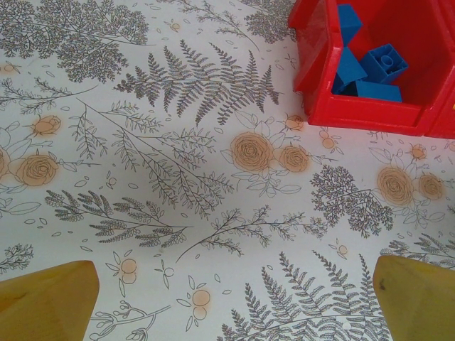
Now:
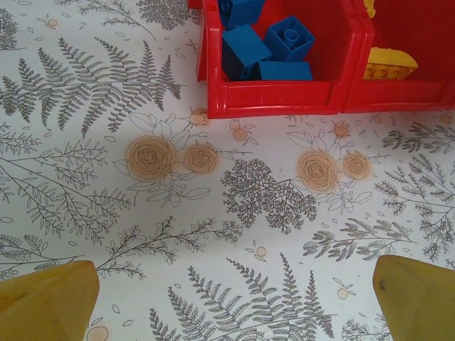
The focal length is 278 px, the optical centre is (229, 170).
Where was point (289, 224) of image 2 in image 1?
[368, 230]
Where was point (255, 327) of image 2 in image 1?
[335, 317]
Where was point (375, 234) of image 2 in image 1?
[446, 253]
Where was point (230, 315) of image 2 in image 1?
[314, 302]
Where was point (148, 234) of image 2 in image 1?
[247, 218]
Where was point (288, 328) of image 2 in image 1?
[364, 323]
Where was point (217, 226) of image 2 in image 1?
[305, 221]
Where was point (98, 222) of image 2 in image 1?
[206, 200]
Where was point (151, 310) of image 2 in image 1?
[247, 285]
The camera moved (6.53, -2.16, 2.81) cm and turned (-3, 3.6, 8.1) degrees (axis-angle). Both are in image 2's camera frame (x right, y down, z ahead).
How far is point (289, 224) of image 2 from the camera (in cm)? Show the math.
Match in image 1: (368, 230)
Lens distortion: small
Corrected for the turn = (368, 230) rotated by (3, -3.6, -8.1) degrees = (352, 195)
Parallax in x = 352 - 289 = 63 px
Pixels from centre = 352 - 229 = 123 px
Depth = (focal length * move right - pixels from centre * move ahead) / parallax = (278 * 6.53 - 123 * 2.81) / 63 = (1815.34 - 345.63) / 63 = 1469.71 / 63 = 23.3 cm
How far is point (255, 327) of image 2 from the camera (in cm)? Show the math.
Match in image 1: (335, 317)
Lens distortion: small
Corrected for the turn = (335, 317) rotated by (3, -3.6, -8.1) degrees = (331, 282)
Parallax in x = 331 - 255 = 76 px
Pixels from centre = 331 - 229 = 102 px
Depth = (focal length * move right - pixels from centre * move ahead) / parallax = (278 * 6.53 - 102 * 2.81) / 76 = (1815.34 - 286.62) / 76 = 1528.72 / 76 = 20.1 cm
